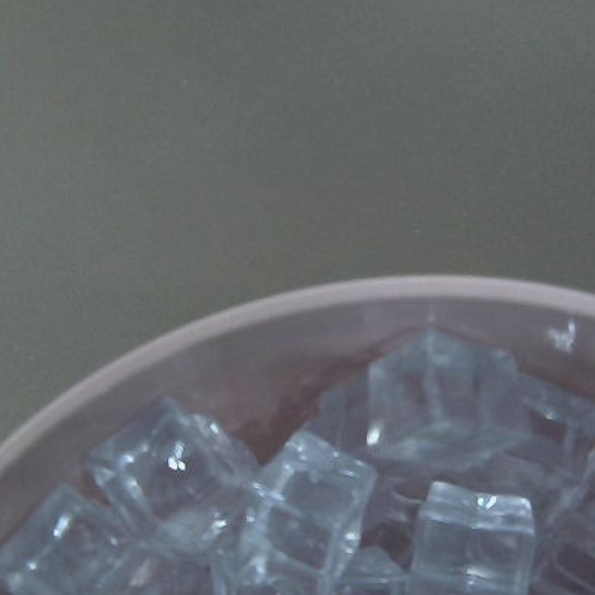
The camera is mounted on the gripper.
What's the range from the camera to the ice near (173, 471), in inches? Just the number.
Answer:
5.4
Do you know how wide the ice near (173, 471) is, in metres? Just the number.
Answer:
0.026
